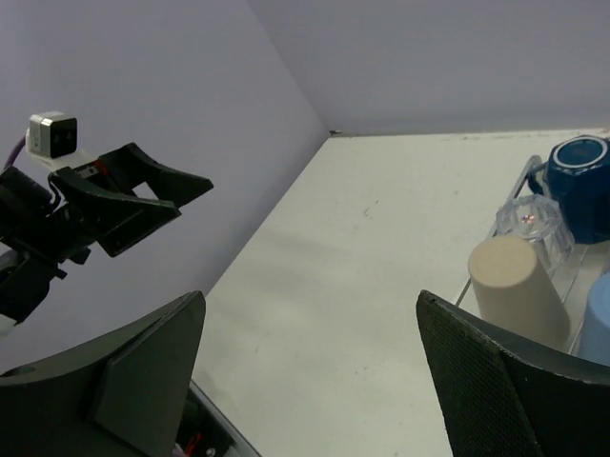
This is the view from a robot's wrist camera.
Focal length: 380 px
how far away is the blue cup at (577,167) from the camera in this shot
[centimeters] Leave out the unit. 38.7
By how much, and which way, is the blue cup at (577,167) off to the side of the gripper in centimeters? 27.8 right
